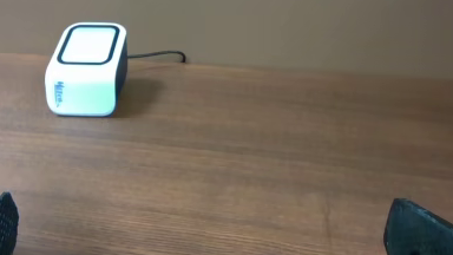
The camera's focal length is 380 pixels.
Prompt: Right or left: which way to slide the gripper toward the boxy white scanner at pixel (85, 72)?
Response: left

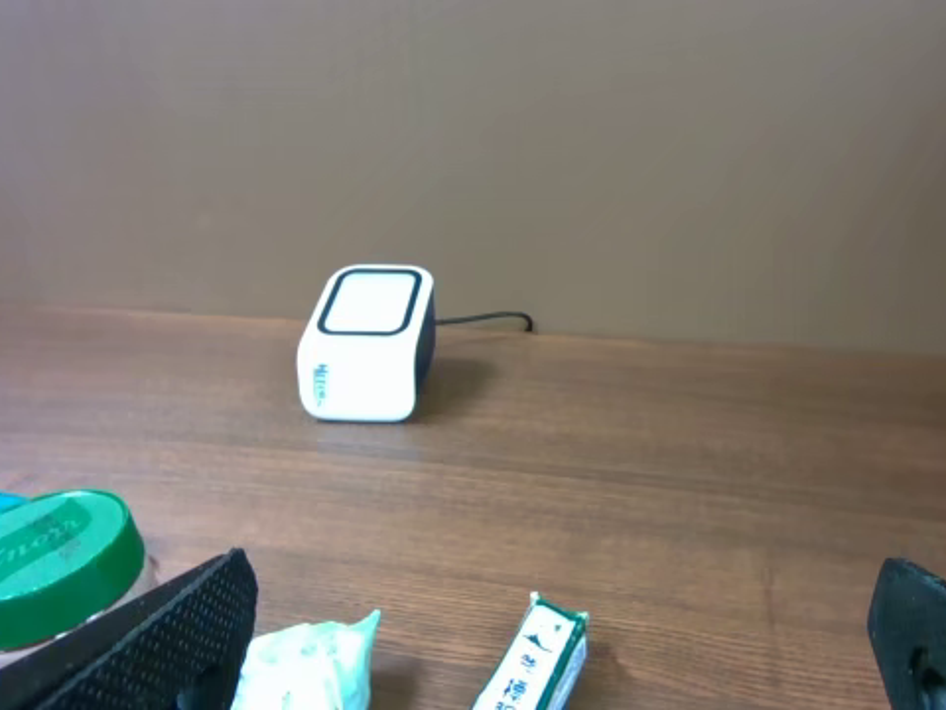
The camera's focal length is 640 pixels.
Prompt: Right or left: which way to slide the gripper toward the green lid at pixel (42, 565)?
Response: left

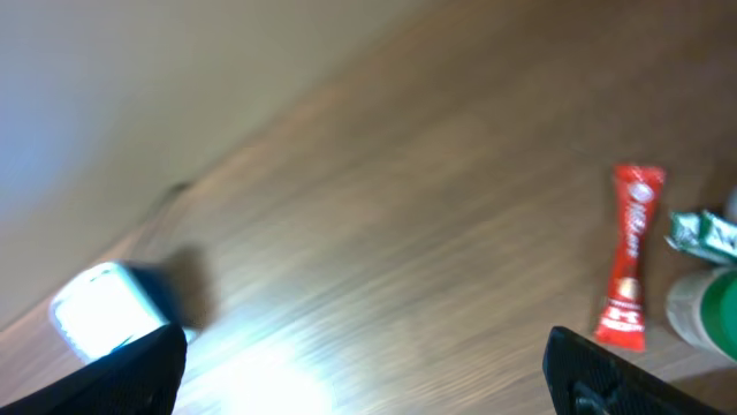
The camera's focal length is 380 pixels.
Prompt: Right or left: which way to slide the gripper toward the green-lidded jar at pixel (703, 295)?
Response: right

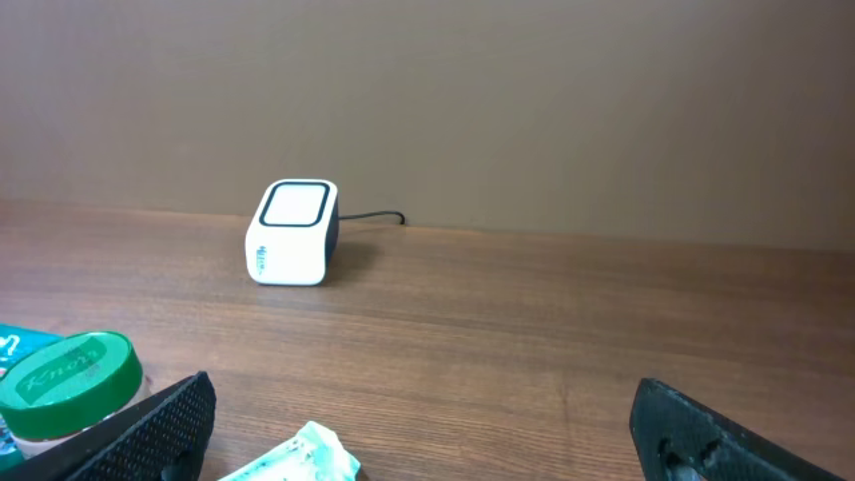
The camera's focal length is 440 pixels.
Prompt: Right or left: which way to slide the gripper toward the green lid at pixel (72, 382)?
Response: left

